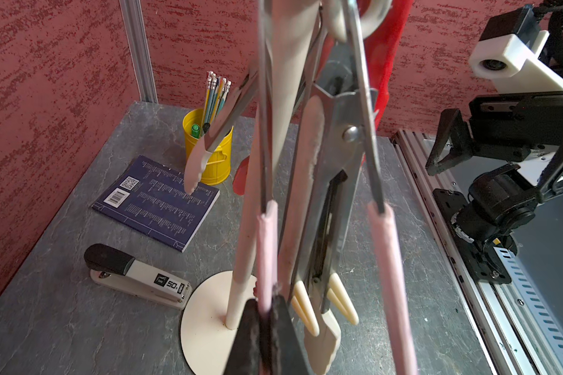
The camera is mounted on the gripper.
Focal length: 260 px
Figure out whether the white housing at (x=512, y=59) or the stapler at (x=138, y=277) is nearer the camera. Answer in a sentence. Between the white housing at (x=512, y=59) and the stapler at (x=138, y=277), the nearer to the camera turns out to be the white housing.
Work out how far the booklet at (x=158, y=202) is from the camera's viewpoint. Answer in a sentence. The distance between the lens and the booklet at (x=158, y=202) is 47.7 cm.
